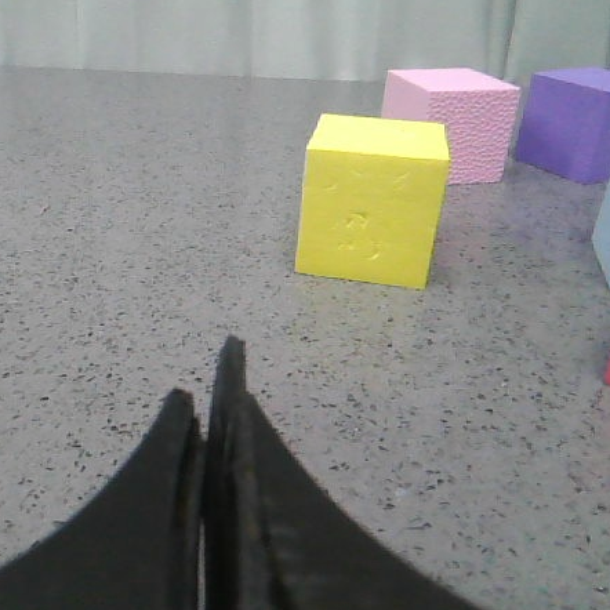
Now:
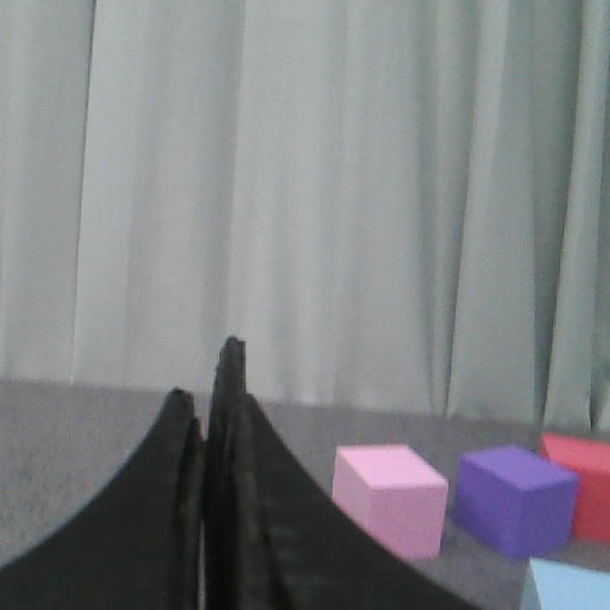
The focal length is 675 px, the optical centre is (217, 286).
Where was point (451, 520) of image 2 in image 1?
[516, 158]
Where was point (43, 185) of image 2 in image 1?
out of view
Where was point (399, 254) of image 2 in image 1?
out of view
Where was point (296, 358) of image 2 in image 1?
[333, 25]
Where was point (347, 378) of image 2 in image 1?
[391, 48]
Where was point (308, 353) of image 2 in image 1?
[347, 19]
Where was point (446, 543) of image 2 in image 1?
[509, 172]
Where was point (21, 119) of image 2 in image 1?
out of view
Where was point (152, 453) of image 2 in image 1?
on the gripper
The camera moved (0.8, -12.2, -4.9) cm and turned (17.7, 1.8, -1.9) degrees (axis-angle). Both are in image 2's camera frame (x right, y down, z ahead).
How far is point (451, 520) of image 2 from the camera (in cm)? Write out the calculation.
Match in image 1: (516, 158)
Lens distortion: small
Corrected for the turn = (516, 158) rotated by (-17.7, -1.8, 1.9) degrees = (489, 378)
Shift in y = 378 - 520 = -142 px
Pixels from centre = 378 - 286 = 92 px
Depth = (focal length * move down - pixels from centre * move ahead) / shift = (675 * (-12.2) - 92 * (-4.9)) / (-142) = (-8235 - (-450.8)) / (-142) = -7784.2 / (-142) = 54.8 cm
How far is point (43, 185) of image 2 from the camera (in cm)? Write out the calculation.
Match in image 1: out of view, so can't triangulate
Estimated depth ~ 78.6 cm
